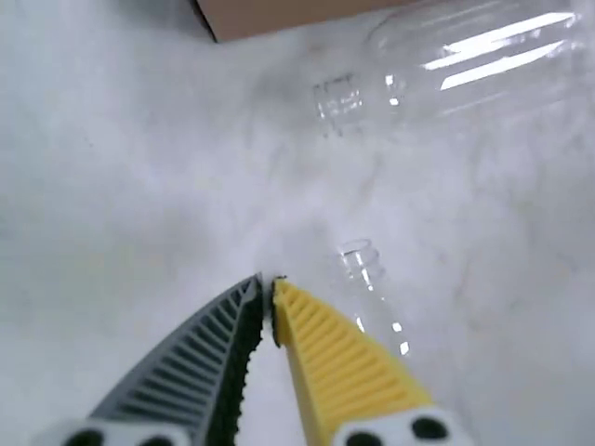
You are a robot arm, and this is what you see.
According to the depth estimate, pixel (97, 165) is 6 inches from the camera.
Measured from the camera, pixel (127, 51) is 6 inches away.
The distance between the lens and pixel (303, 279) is 6 inches.
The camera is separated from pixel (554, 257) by 7 inches.
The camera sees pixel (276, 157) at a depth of 6 inches.
